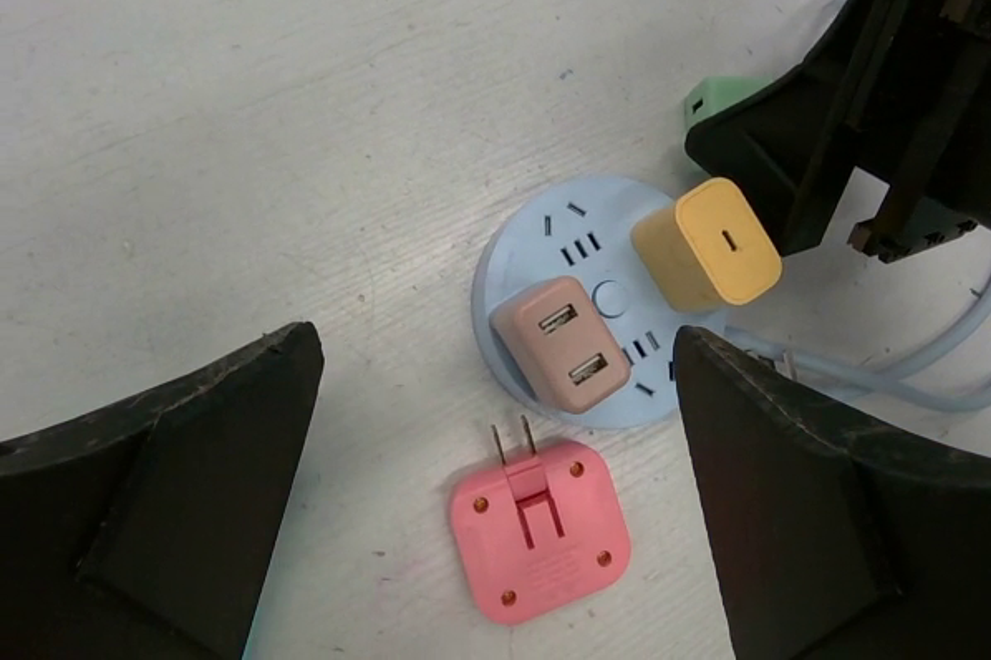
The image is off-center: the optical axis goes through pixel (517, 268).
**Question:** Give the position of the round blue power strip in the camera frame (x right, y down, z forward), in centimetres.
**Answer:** 2.1, -1.5, 25.5

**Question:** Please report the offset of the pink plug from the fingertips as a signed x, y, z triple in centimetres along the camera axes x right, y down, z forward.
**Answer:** 1.4, 8.2, 9.9

